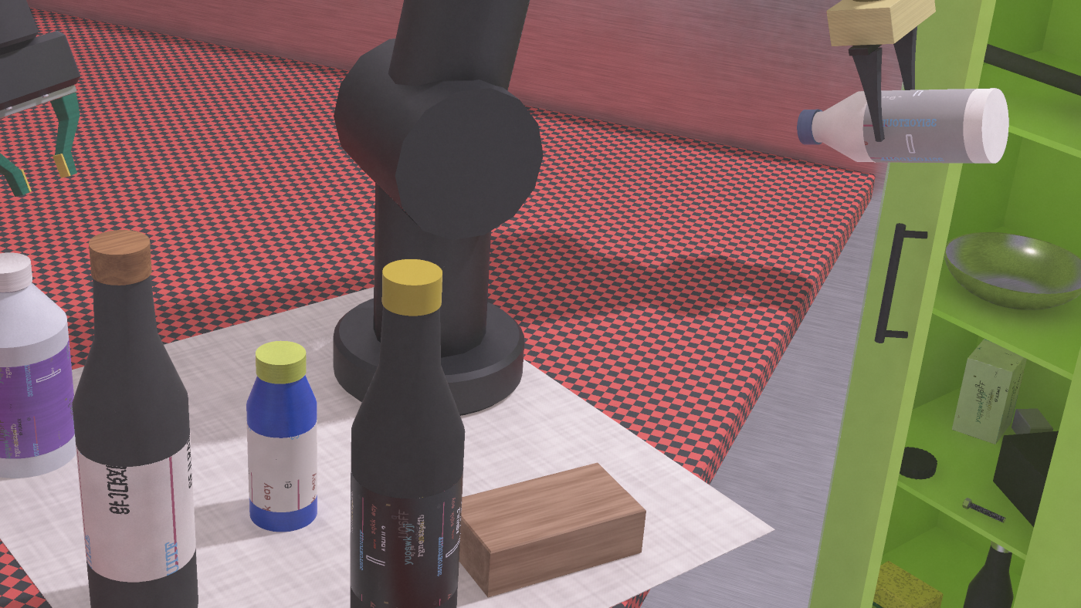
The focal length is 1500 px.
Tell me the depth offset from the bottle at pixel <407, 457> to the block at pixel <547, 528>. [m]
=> Something like 0.133 meters.
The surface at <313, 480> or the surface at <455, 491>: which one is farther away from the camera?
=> The surface at <313, 480>.
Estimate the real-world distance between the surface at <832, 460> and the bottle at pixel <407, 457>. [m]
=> They're about 1.027 meters apart.
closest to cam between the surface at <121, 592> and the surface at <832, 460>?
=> That's the surface at <121, 592>.
